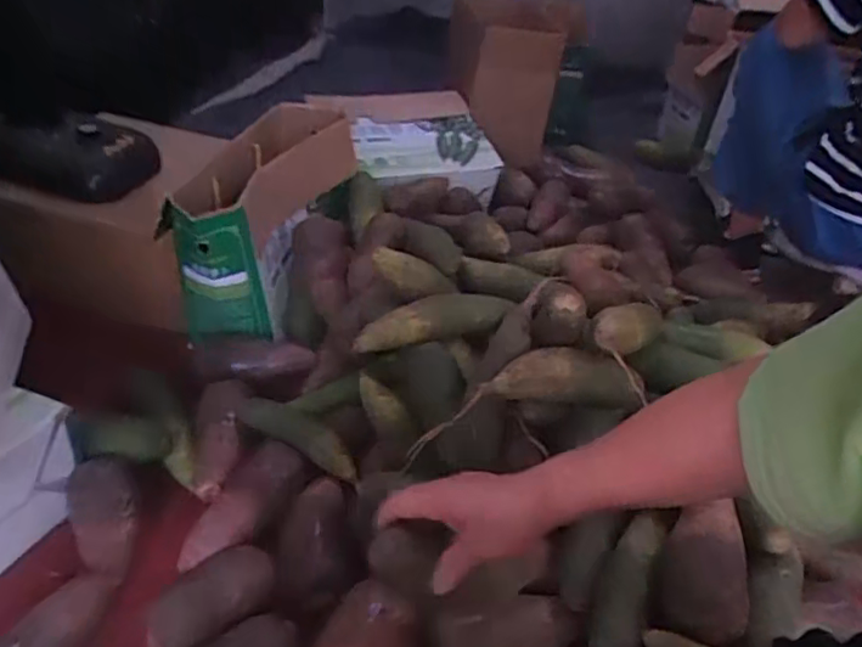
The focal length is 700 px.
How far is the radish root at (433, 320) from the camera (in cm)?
82.7
